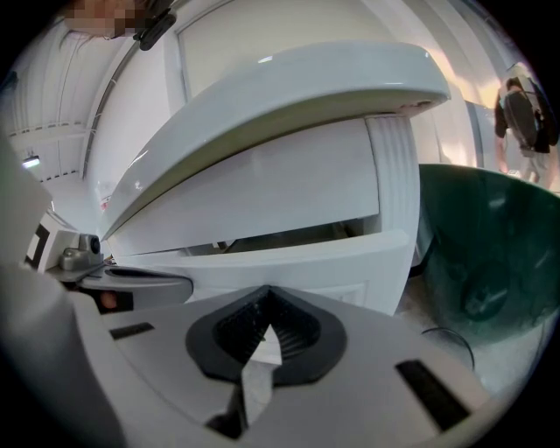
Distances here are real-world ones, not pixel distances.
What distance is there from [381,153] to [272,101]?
0.09 meters

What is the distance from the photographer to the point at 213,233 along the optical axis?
0.503 ft

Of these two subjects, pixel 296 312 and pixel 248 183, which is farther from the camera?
pixel 248 183

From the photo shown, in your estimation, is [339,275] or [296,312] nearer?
[296,312]

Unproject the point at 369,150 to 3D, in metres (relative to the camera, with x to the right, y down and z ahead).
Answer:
(0.076, -0.060, 0.086)

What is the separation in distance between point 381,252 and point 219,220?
0.17 meters

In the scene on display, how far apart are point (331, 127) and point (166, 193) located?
0.21 m

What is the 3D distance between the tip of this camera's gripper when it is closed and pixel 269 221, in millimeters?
64

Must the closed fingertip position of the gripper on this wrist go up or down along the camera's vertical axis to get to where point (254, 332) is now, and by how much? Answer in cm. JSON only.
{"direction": "down", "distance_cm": 2.7}

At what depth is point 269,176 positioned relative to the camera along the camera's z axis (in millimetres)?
118

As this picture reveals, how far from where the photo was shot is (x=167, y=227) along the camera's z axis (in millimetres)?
175

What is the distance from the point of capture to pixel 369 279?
97 mm

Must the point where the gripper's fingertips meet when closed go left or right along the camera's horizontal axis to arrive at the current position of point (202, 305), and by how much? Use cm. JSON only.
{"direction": "left", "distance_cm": 3.8}

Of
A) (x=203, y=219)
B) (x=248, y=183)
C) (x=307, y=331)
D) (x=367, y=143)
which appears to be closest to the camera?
(x=307, y=331)

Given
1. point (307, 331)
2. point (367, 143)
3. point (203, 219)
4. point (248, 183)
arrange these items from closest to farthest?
1. point (307, 331)
2. point (367, 143)
3. point (248, 183)
4. point (203, 219)

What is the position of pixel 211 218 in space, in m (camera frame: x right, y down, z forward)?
(-0.078, -0.007, 0.149)

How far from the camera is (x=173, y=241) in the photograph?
17.8cm

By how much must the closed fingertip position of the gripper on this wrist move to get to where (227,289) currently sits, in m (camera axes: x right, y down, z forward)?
(-0.044, 0.015, 0.019)

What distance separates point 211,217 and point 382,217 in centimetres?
18.2

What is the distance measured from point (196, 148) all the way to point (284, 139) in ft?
0.26

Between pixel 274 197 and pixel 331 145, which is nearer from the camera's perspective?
pixel 331 145

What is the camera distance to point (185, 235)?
0.17 metres

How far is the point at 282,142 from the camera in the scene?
10.1cm

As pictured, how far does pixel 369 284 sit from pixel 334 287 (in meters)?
0.03

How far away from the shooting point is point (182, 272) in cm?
13.8

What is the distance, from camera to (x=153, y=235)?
19.5cm

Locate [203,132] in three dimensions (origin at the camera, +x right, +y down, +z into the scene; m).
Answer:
(-0.066, -0.083, 0.097)
